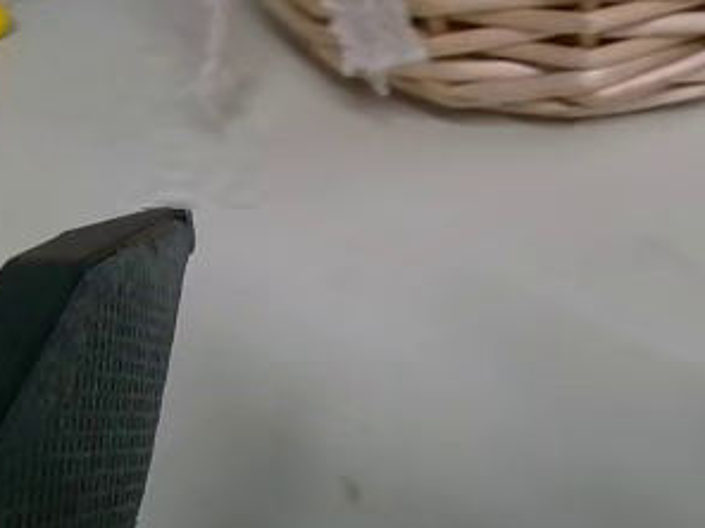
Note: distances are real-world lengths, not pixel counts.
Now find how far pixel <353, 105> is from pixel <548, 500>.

~12.1 cm.

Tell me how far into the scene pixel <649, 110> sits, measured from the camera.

~22.1 cm.

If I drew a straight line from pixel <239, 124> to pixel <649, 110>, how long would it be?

~10.2 cm.

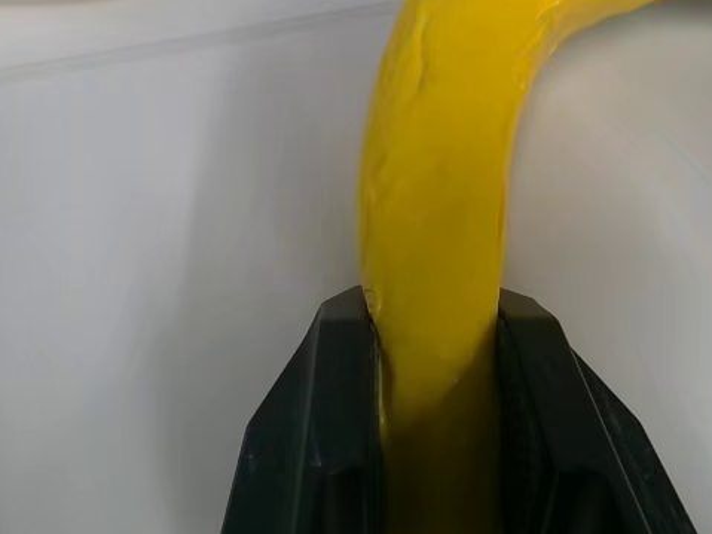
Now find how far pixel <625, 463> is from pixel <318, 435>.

~3.3 cm.

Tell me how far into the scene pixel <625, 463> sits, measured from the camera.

~6.2 cm.

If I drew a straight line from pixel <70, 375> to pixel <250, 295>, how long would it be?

~3.5 cm.

